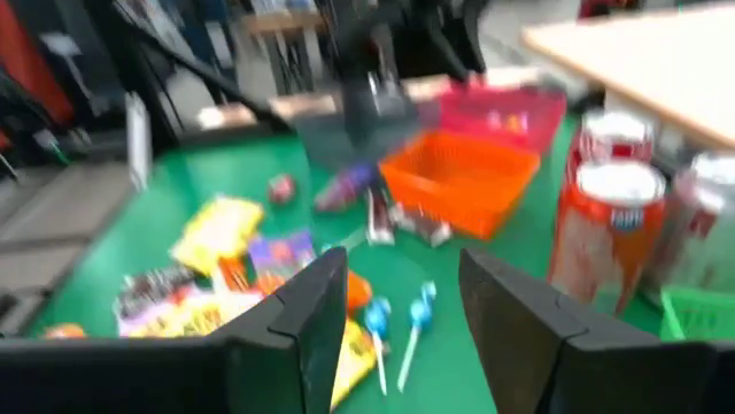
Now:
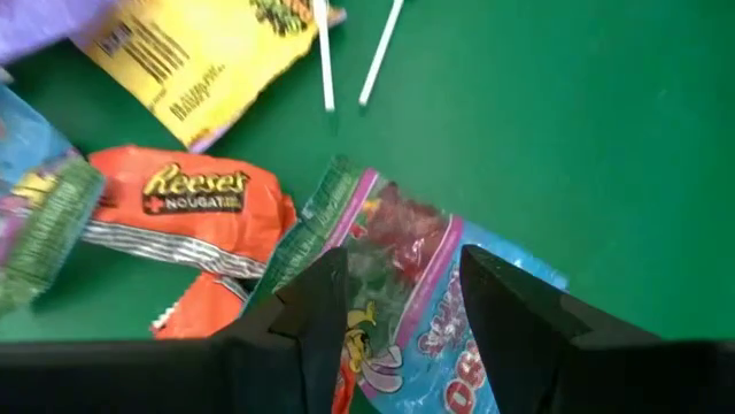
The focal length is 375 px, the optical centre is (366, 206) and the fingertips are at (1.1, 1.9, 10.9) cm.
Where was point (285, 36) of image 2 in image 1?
[362, 358]
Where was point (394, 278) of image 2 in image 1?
out of view
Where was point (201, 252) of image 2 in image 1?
out of view
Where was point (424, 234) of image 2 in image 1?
out of view
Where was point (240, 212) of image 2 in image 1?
out of view
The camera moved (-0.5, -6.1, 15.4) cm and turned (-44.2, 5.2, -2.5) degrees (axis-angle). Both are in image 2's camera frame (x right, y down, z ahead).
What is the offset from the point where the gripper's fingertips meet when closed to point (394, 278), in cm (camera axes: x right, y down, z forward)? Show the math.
In image 1: out of view, so can't triangulate
Depth ≈ 12.4 cm
Right of the camera = (x - centre x) · depth / focal length = (394 - 366) · 12.4 / 375 = 0.9 cm
Down from the camera = (y - centre y) · depth / focal length = (278 - 206) · 12.4 / 375 = 2.4 cm
Offset = (right, down, depth) - fingertips = (0.9, 2.4, 12.4) - (1.1, 1.9, 10.9) = (-0.2, 0.5, 1.5) cm
Would the fingertips close on that exact spot? maybe
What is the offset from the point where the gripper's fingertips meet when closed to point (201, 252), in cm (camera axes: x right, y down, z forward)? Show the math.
In image 1: out of view, so can't triangulate
Depth ≈ 12.1 cm
Right of the camera = (x - centre x) · depth / focal length = (201 - 366) · 12.1 / 375 = -5.3 cm
Down from the camera = (y - centre y) · depth / focal length = (252 - 206) · 12.1 / 375 = 1.5 cm
Offset = (right, down, depth) - fingertips = (-5.3, 1.5, 12.1) - (1.1, 1.9, 10.9) = (-6.4, -0.4, 1.2) cm
Would the fingertips close on that exact spot? no
